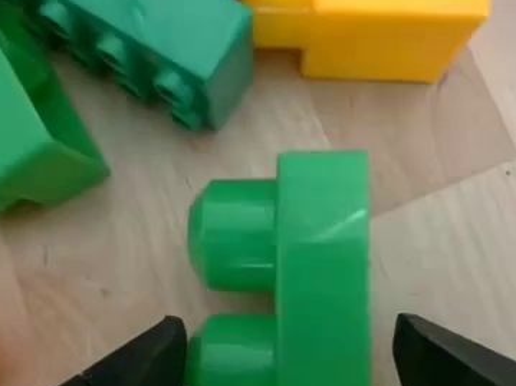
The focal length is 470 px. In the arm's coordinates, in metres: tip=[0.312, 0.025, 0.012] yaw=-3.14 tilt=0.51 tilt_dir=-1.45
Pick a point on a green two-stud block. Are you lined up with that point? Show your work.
Green two-stud block: pixel (299, 300)
Going straight down, the gripper lands at: (288, 332)
Error right in the image ≈ 0.002 m
Error up in the image ≈ 0.007 m
Image right, in the arm's axes = (cos(yaw), sin(yaw)) = (cos(-3.14), sin(-3.14)) = (-1.000, -0.002)
Image up, in the arm's axes = (-sin(yaw), cos(yaw)) = (0.002, -1.000)
Move = error right × image right + error up × image up = 0.002 × (-1.000, -0.002) + 0.007 × (0.002, -1.000) = (-0.002, -0.007) m
New position = tip + move = (0.312, 0.025) + (-0.002, -0.007) = (0.310, 0.018) m
Distance to move = √((-0.002)² + (-0.007)²) = 0.007 m
Lined up (within 0.02 m)? 0.007 < 0.02, so yes
